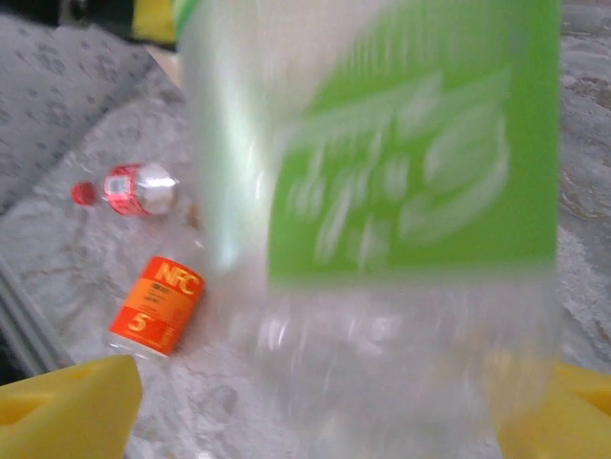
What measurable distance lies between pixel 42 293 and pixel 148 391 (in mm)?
228

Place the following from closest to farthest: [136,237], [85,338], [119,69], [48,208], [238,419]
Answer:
[238,419] < [85,338] < [136,237] < [48,208] < [119,69]

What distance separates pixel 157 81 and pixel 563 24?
0.585 metres

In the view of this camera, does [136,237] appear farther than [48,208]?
No

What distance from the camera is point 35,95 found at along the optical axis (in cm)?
59.5

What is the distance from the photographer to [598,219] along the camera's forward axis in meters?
0.291

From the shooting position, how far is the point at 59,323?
425 millimetres

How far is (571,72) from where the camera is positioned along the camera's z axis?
36.9 centimetres

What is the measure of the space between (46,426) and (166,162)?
19.25 inches

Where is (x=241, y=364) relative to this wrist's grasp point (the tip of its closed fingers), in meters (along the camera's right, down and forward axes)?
(-0.059, 0.083, 0.235)

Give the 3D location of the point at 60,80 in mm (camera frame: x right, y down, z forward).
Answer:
(-409, -247, 612)

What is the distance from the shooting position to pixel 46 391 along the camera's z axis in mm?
71

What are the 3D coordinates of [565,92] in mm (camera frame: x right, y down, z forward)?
(252, -134, 359)

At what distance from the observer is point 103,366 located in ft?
0.269

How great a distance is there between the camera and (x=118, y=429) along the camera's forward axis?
8.5 centimetres

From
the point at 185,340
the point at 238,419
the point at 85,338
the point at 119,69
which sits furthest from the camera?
the point at 119,69

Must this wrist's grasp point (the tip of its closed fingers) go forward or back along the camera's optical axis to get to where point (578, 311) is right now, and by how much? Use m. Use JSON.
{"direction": "forward", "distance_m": 0.172}

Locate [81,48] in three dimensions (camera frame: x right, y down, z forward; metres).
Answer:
(-0.377, -0.304, 0.618)

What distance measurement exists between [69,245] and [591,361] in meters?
0.565

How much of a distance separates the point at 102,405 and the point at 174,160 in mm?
470

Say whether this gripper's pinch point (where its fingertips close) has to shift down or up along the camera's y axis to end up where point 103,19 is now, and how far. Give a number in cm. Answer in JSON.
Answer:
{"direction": "up", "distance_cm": 9.8}

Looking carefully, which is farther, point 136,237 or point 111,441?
point 136,237

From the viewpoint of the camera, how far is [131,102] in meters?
0.626

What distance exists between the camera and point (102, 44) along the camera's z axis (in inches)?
25.11

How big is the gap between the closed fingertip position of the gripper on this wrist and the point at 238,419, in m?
0.250

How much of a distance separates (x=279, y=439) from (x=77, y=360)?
245mm

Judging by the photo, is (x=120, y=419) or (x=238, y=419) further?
(x=238, y=419)
